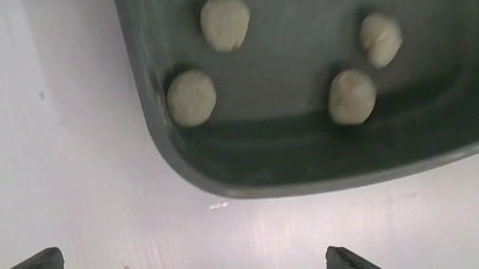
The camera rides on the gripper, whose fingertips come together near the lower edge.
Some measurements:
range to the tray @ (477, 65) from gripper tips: 0.280 meters.
